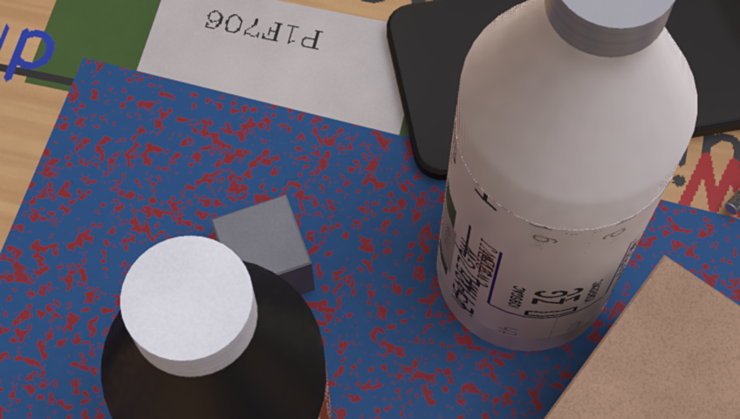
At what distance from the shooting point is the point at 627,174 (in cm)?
32.7

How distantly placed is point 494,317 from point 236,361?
0.495 feet

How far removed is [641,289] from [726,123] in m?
0.119

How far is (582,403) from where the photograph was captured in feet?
1.236

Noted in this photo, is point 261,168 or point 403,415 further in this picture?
point 261,168

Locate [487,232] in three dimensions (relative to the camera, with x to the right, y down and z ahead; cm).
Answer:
(3.5, 0.7, 37.3)

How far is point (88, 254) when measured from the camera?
1.534 feet

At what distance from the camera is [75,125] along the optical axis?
48.9cm

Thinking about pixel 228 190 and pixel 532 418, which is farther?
pixel 228 190

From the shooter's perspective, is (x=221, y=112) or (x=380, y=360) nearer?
(x=380, y=360)

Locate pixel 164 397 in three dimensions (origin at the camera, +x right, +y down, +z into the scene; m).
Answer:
(-0.050, 0.046, 0.302)

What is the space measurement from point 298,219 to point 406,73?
7.2 cm

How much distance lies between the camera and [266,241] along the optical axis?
0.439 metres

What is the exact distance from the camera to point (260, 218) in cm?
44.2

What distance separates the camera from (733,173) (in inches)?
18.94

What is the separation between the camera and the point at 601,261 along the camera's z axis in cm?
37.7

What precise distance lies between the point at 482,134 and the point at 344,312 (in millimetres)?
142
